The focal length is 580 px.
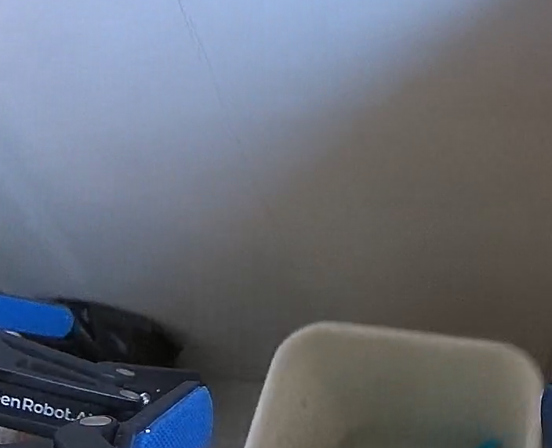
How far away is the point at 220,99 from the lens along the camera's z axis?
494 millimetres

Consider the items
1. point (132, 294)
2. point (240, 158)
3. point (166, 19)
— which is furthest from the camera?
point (132, 294)

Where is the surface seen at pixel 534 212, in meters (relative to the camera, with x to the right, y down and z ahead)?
(0.237, -0.012, 0.502)

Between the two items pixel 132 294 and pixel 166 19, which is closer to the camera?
pixel 166 19

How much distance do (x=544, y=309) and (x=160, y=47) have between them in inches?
19.30

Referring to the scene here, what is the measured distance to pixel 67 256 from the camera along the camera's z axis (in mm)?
752

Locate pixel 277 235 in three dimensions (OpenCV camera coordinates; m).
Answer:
(0.002, 0.012, 0.618)

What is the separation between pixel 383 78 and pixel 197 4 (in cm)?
15.6

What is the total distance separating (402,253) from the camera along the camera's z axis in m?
0.59

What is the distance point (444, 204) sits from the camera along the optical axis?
20.62 inches

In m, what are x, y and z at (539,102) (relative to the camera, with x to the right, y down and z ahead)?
(0.201, -0.097, 0.415)

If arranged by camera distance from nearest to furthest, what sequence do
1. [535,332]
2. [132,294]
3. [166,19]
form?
[166,19]
[535,332]
[132,294]

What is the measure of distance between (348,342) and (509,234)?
20.4 cm

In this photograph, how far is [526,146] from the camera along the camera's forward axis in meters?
0.45

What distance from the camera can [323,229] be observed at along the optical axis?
0.59 meters

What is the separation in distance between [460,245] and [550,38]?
248mm

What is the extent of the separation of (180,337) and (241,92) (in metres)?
0.48

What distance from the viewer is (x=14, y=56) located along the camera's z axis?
0.51 meters

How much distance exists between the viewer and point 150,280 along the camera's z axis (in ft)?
2.46

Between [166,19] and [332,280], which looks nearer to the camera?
[166,19]

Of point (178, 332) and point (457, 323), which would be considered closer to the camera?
point (457, 323)

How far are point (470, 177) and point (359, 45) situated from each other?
160 millimetres

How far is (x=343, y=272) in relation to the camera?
0.64m
